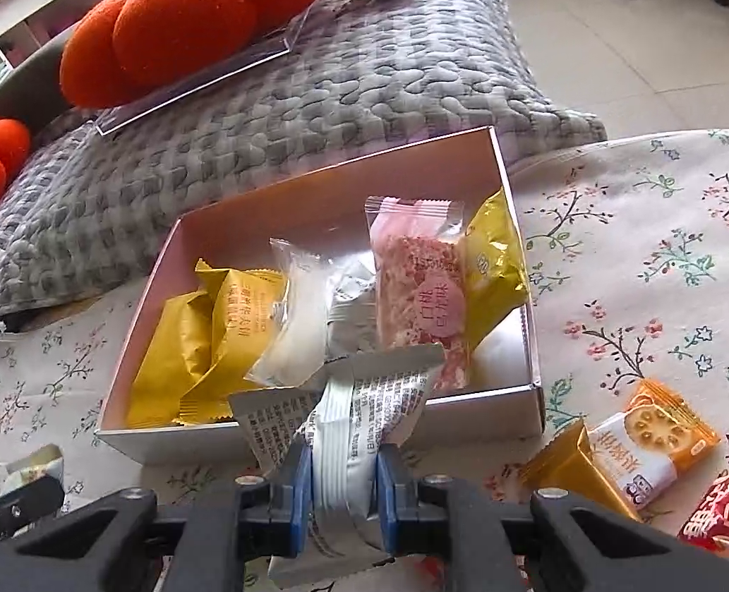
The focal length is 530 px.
Guess how far point x=332, y=119 is from the lens.
380 millimeters

Which sits in front relative to the camera, point x=63, y=190 or point x=496, y=363?
point x=496, y=363

Check whether the distance from the camera to point x=392, y=394 is below 70 millimeters. Write 1 for yes and 0 for no.
0

Is point x=298, y=315 more in the foreground than point x=516, y=280? Write 1 for yes and 0 for no.
0

In this picture, how far from the camera is point x=593, y=327?
261 millimeters

